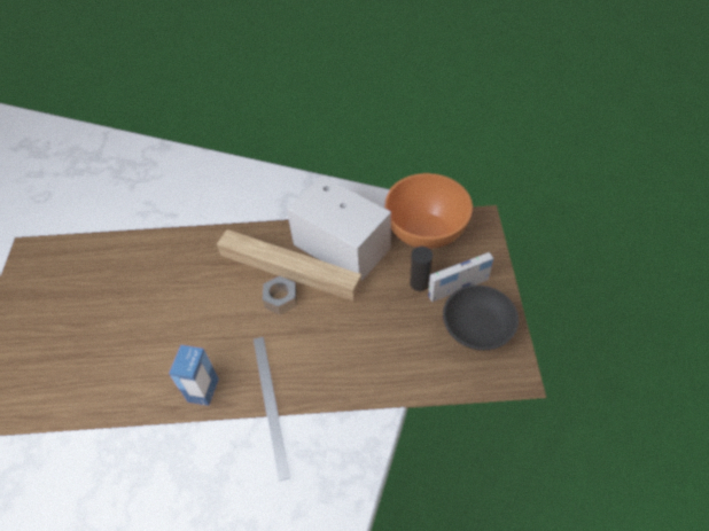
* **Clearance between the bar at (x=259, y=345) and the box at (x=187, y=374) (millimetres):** 45
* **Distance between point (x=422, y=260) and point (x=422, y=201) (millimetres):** 140
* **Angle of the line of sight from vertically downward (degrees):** 36
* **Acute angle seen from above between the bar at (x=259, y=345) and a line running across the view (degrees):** 76
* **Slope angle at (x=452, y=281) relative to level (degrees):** 90
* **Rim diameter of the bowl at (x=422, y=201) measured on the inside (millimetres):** 104
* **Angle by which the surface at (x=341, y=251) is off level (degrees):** 90
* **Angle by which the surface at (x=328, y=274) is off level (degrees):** 1
